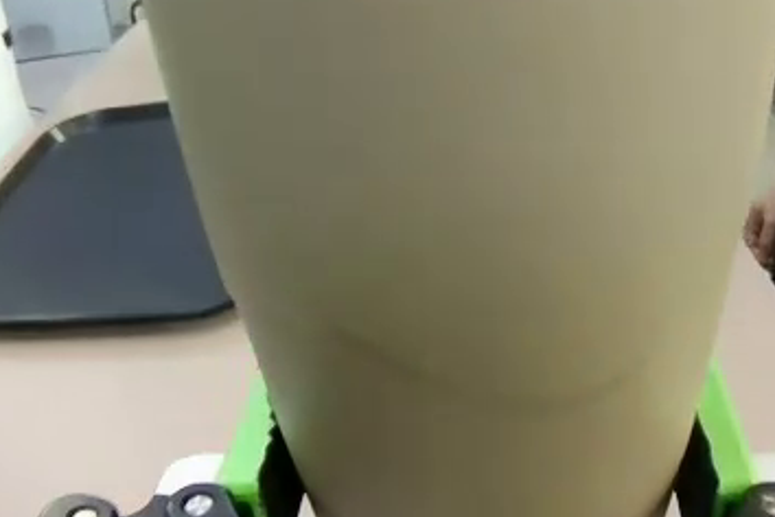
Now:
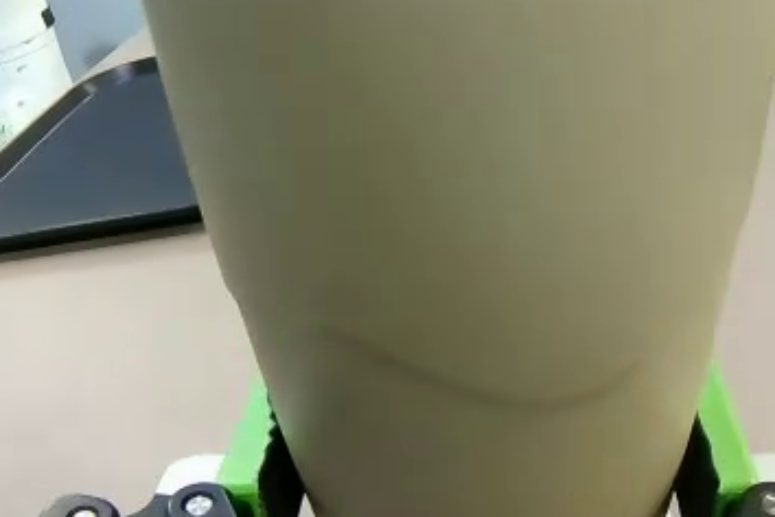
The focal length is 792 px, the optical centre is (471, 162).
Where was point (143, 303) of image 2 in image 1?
[147, 406]
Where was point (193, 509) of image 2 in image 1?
on the gripper
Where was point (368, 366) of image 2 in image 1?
on the gripper
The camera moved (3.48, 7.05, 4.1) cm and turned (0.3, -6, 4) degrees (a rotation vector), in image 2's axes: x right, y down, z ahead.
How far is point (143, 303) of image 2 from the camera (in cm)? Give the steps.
In image 1: (147, 406)
Lens distortion: too large to triangulate
Depth ≈ 33.8 cm
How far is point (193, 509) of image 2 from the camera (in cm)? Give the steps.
In image 1: it moves with the camera, so can't triangulate
Depth ≈ 9.7 cm
